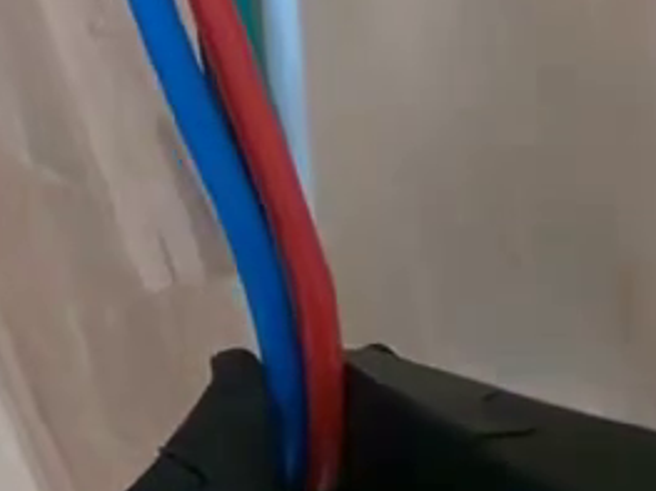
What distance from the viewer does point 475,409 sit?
7.4 cm

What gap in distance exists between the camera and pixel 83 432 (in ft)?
0.482

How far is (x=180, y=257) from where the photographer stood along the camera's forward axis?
132 mm

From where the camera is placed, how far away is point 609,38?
10.9cm

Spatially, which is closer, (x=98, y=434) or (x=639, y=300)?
(x=639, y=300)

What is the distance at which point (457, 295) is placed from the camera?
12.2 centimetres

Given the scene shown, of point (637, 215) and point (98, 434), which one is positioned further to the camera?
point (98, 434)

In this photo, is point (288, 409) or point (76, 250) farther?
point (76, 250)

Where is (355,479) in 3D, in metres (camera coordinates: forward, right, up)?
(0.084, 0.003, -0.024)

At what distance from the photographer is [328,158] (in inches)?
4.80

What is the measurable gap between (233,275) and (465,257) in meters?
0.037

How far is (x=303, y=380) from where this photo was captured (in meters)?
0.092

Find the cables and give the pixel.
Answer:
(238, 105)

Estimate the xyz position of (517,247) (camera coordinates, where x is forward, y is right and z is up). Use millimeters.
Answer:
(118, 26, 0)

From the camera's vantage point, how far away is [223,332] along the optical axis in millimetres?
133

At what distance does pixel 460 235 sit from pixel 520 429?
0.055 metres
